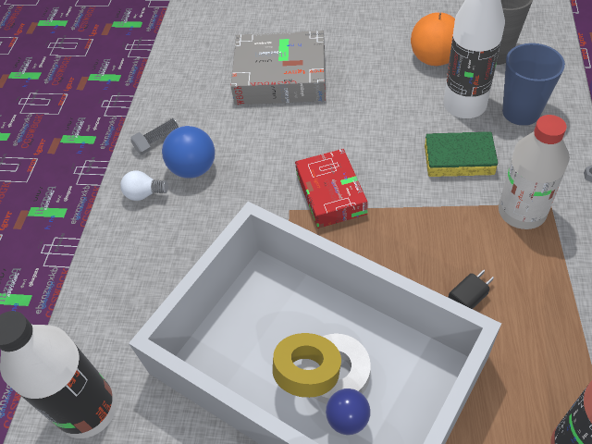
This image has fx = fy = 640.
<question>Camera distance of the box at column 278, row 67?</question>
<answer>90.7 centimeters.</answer>
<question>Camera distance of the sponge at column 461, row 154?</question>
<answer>80.3 centimeters.</answer>
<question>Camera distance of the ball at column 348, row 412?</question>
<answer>59.4 centimeters.</answer>
